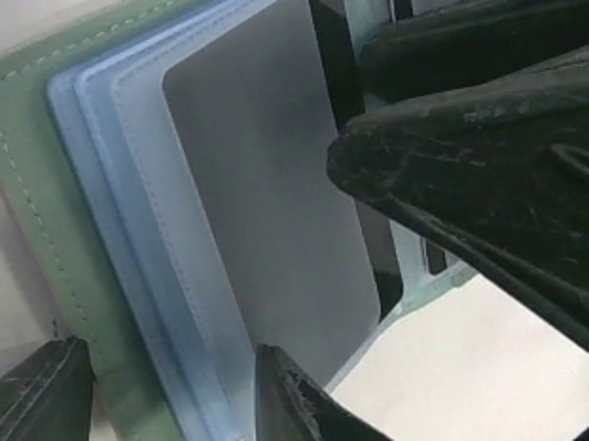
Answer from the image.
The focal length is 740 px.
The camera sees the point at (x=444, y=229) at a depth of 5.2 inches.
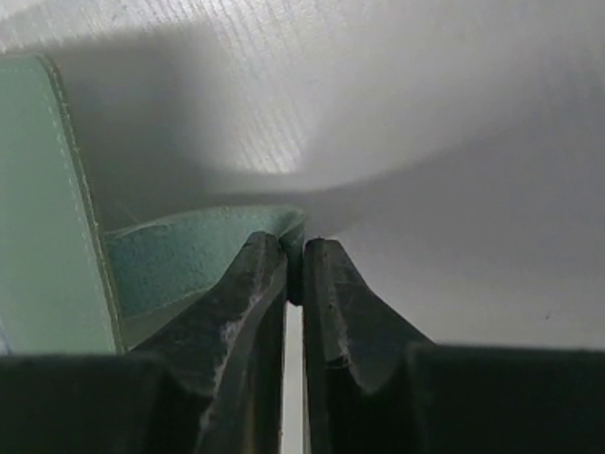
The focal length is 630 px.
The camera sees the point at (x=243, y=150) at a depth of 6.2 inches.
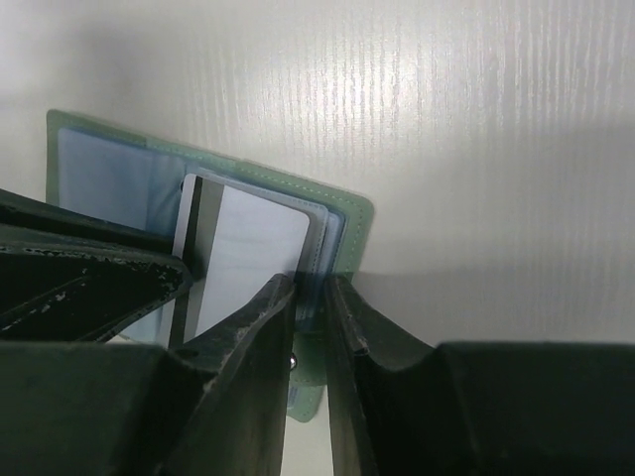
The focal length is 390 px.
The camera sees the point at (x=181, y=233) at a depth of 6.5 inches.
